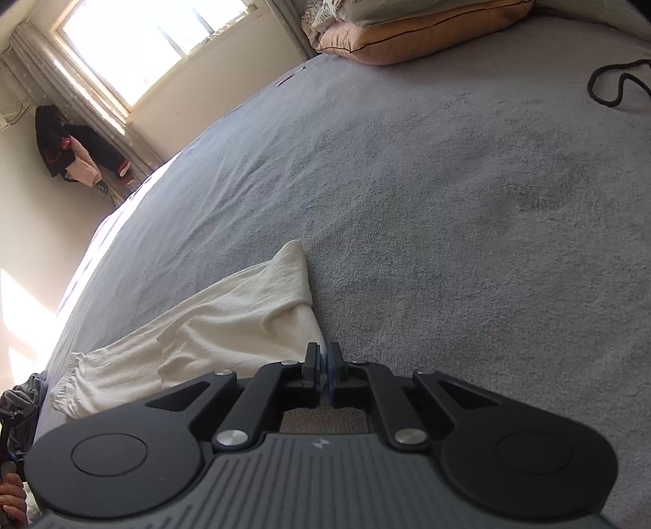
camera proximity the surface at 360,274 vs the surface at 69,293:
the surface at 360,274
camera proximity the surface at 488,208 vs the surface at 95,124:
the surface at 488,208
camera proximity the surface at 446,219 vs the surface at 477,488:
the surface at 477,488
estimated depth of the surface at 354,333:
7 inches
the surface at 488,208 distance from the surface at 360,274:
4 inches
